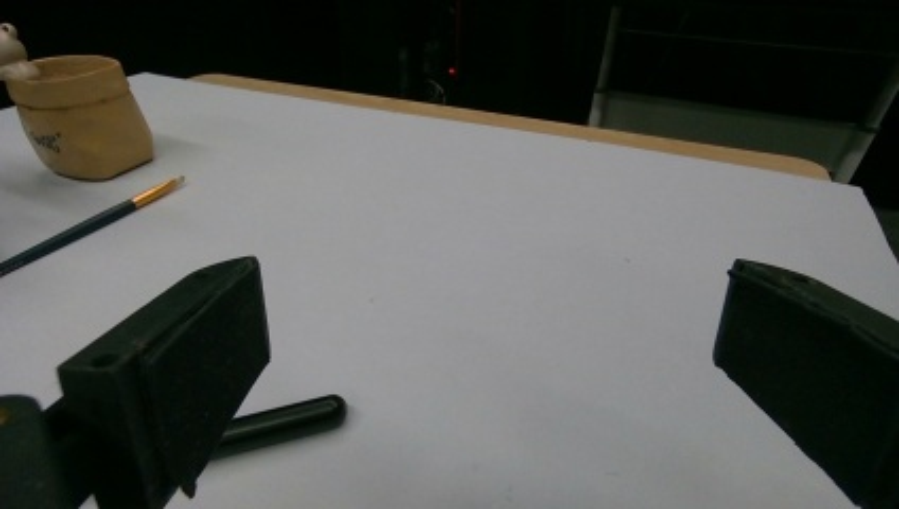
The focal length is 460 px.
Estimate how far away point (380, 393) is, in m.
0.19
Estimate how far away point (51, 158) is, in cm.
34.7
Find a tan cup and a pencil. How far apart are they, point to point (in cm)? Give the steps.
Tan cup: at (85, 128), depth ~ 33.4 cm
Pencil: at (151, 196), depth ~ 32.4 cm
Offset across the image ~ 7.5 cm
Depth offset = 33.4 - 32.4 = 1.0 cm
Distance = sqrt(offset across the image**2 + depth offset**2) = sqrt(7.5**2 + 1.0**2) = 7.6 cm
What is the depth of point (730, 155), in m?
0.43
